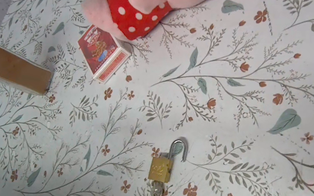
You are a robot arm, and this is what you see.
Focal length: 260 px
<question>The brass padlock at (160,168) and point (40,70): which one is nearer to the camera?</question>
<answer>brass padlock at (160,168)</answer>
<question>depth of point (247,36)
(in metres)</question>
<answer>0.295</answer>
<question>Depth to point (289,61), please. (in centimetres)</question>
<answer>24.9</answer>
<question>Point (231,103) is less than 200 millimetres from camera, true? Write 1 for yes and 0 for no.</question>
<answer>0</answer>
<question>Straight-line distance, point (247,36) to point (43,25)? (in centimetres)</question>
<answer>43.8</answer>
